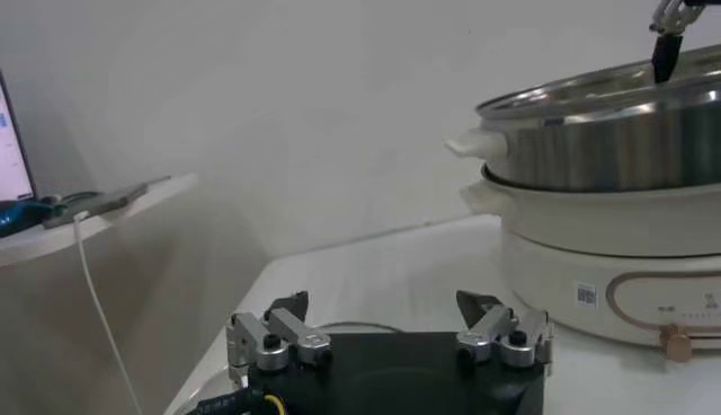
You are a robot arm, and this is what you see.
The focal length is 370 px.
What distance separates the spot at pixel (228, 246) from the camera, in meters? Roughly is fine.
approximately 0.77 meters
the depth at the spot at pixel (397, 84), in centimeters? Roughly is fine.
approximately 66 centimeters
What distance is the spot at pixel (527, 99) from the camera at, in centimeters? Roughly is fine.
approximately 48 centimeters
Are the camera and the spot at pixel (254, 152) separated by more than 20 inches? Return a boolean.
true
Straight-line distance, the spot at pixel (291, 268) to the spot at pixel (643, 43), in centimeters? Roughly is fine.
approximately 71 centimeters
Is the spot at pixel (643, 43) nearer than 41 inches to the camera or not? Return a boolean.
true
